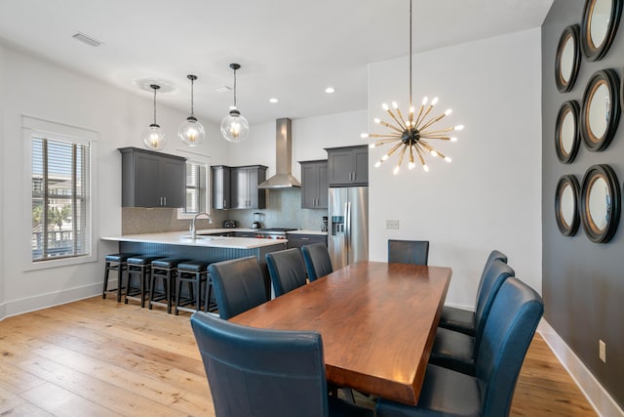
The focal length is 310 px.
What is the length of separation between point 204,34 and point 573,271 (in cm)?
422

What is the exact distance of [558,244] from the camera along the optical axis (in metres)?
2.83

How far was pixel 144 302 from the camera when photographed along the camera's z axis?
4.29 metres

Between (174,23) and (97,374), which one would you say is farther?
(174,23)

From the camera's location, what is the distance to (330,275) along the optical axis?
8.34ft

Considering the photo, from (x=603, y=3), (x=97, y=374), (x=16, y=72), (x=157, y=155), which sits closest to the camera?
(x=603, y=3)

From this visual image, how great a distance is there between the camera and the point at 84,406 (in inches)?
81.4

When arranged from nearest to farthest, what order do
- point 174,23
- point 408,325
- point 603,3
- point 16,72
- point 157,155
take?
point 408,325
point 603,3
point 174,23
point 16,72
point 157,155

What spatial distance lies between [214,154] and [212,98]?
1847 millimetres

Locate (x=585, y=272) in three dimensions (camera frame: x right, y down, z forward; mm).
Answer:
(2018, 475, 2277)

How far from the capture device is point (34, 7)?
2.98 meters

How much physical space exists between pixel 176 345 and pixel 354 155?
154 inches

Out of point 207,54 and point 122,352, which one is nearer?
point 122,352

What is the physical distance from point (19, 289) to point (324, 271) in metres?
3.89

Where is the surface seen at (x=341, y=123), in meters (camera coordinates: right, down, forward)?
(0.61, -1.73, 6.29)

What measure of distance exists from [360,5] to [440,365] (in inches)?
122

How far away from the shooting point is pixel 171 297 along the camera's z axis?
404 centimetres

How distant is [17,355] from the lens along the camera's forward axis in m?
2.76

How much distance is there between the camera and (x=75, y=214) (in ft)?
14.7

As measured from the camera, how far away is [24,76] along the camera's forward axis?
12.8 ft

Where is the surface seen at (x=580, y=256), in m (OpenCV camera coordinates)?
(2.05, 0.37, 2.36)

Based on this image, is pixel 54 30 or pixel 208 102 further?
pixel 208 102

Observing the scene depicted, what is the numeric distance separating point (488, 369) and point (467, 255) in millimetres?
2627
